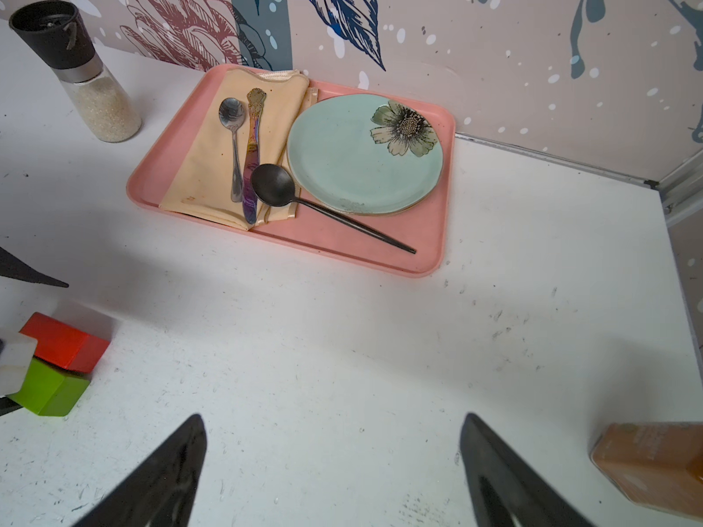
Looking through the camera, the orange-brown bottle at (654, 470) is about 21.9 cm away.
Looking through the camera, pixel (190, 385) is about 26.4 cm away.
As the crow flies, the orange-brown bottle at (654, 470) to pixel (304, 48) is 55.1 cm.
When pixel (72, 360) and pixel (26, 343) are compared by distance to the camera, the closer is pixel (26, 343).
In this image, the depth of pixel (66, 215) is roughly 32.9 cm.
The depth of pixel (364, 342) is 29.5 cm.
